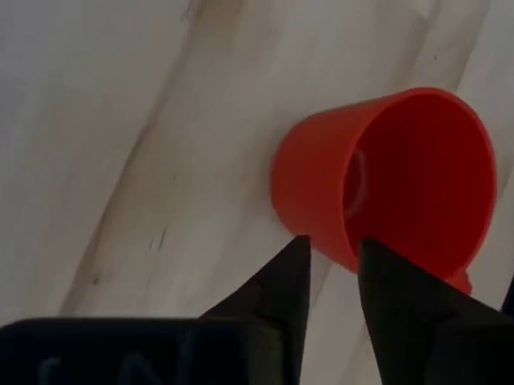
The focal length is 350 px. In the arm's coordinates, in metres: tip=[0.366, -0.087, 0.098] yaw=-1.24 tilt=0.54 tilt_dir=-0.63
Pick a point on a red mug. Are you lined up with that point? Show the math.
Red mug: at (384, 160)
Where the gripper would land: (245, 221)
Gap right in the image ≈ 0.083 m
Gap up in the image ≈ 0.036 m
Image right, in the arm's axes = (cos(yaw), sin(yaw)) = (cos(-1.24), sin(-1.24)) = (0.325, -0.946)
Image up, in the arm's axes = (-sin(yaw), cos(yaw)) = (0.946, 0.325)
Move = gap right × image right + gap up × image up = 0.083 × (0.325, -0.946) + 0.036 × (0.946, 0.325) = (0.061, -0.067) m
Target = tip + move = (0.366, -0.087) + (0.061, -0.067) = (0.427, -0.154) m
Distance to move = √(0.061² + (-0.067)²) = 0.091 m
Lined up (within 0.02 m)? 0.091 ≥ 0.02, so no
